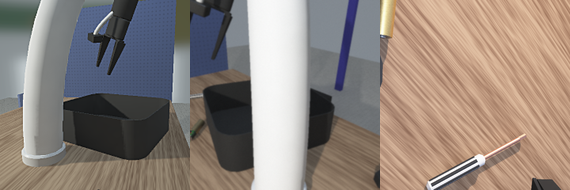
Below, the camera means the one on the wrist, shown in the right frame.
Distance of the screwdriver at <466, 167> from camera < 50 centimeters?

yes

Is the camera closer to the spot at pixel <435, 93> than to the battery at <384, 18>?

no

Where along the depth axis is the spot at pixel <437, 29>, counting from the camera? Tell me briefly.

Roughly 25.8 centimeters from the viewpoint.

What's the range from the camera to the spot at pixel <468, 122>? Tell me briefly.

Roughly 28.0 centimeters from the viewpoint.

Between the spot at pixel <391, 43> and the spot at pixel <564, 109>, what's closest to the camera? Tell me briefly.

The spot at pixel <391, 43> is nearer.

Tell me the distance from the viewpoint to the spot at pixel <496, 26>. Tell me briefly.

Around 28.5 centimeters.

